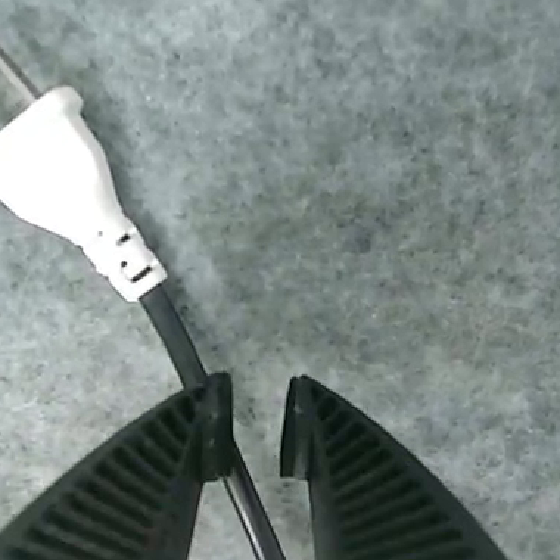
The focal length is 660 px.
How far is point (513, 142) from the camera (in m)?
0.127
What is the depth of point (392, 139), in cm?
12.7
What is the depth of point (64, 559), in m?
0.084
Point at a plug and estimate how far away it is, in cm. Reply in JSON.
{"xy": [46, 168], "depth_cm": 12.0}
